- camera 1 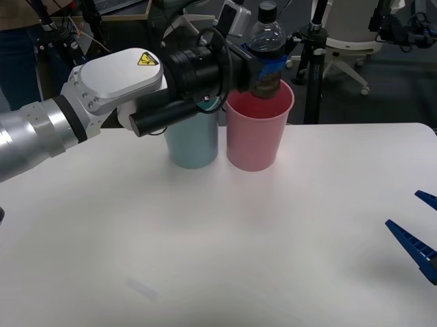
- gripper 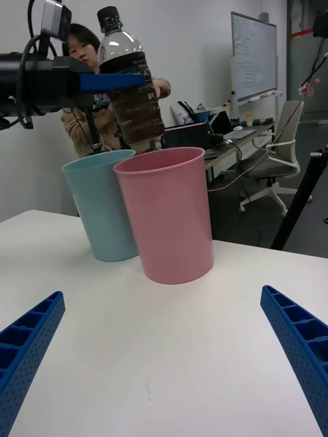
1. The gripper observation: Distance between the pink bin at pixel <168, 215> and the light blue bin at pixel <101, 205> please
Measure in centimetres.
Around 16.6 cm
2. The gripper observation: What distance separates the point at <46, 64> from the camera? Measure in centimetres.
Around 34.7 cm
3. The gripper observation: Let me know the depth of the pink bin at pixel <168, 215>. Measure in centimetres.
Around 42.8 cm
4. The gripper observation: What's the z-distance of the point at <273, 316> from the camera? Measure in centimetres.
Around 14.3 cm
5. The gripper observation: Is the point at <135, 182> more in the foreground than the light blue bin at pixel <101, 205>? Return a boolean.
True
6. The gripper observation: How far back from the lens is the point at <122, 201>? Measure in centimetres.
Around 53.8 cm
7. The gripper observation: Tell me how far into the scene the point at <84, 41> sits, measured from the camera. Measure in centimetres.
Around 127.8 cm
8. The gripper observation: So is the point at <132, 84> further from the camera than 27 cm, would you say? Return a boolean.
True
